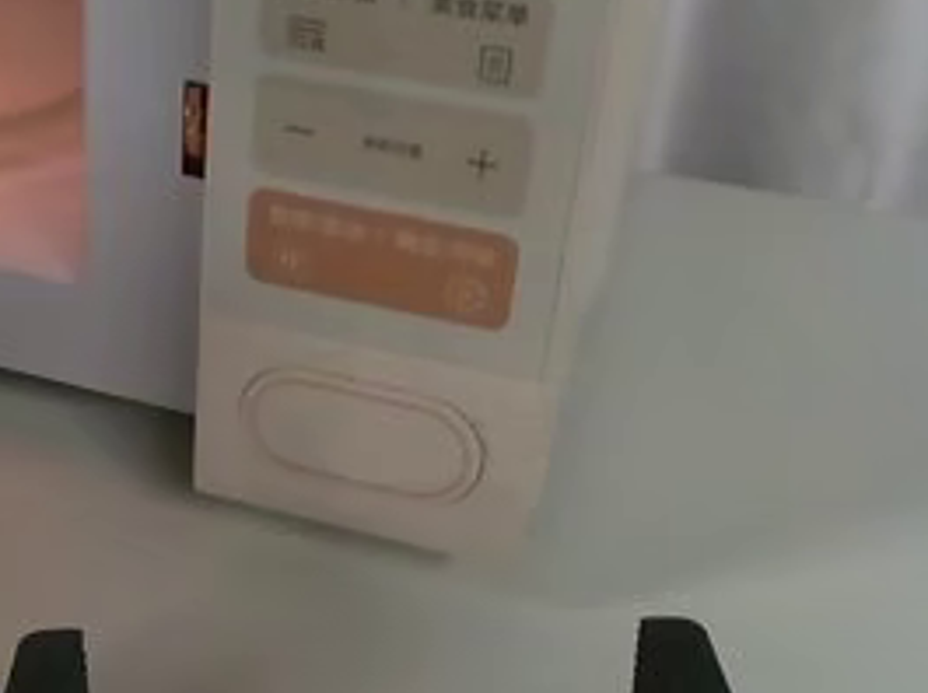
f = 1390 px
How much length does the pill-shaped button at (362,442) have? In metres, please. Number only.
0.06
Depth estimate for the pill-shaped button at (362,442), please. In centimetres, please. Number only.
32
